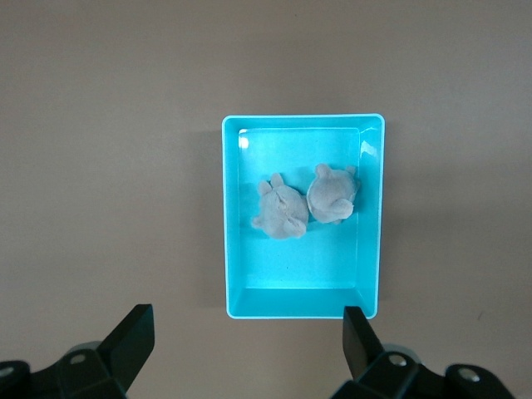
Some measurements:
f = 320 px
I need to move sideways to line up with the small white plush toy at pixel x=283, y=218, and the move is 3 cm to the right.
The estimated depth of the small white plush toy at pixel x=283, y=218 from the camera is 53 cm.
